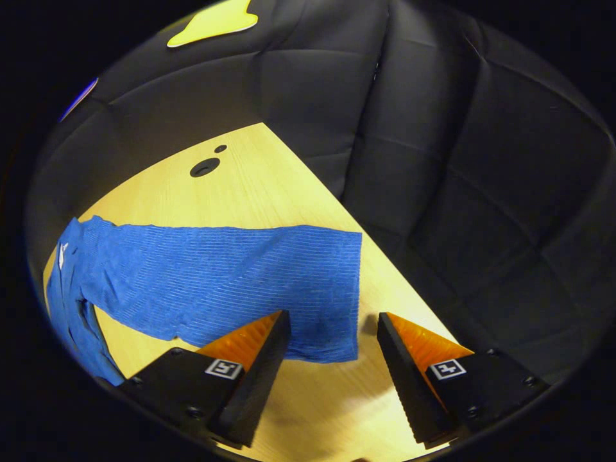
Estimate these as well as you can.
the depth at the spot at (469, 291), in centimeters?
44.3
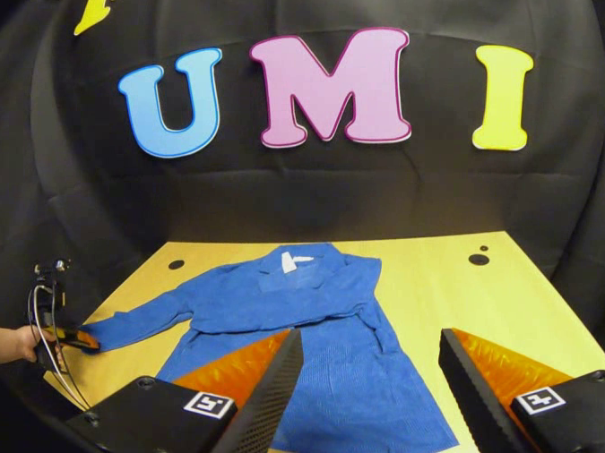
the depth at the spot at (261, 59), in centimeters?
53.5
